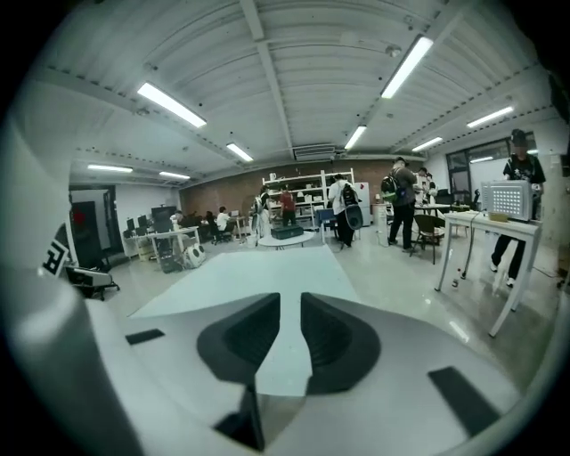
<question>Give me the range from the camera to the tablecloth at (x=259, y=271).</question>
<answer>~574 mm</answer>
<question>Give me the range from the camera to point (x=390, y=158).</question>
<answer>~4054 mm</answer>
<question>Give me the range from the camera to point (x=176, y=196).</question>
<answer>~4719 mm</answer>
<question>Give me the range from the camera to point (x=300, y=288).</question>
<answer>~418 mm</answer>
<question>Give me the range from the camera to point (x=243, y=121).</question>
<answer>~2303 mm</answer>
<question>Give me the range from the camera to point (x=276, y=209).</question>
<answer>~4455 mm</answer>
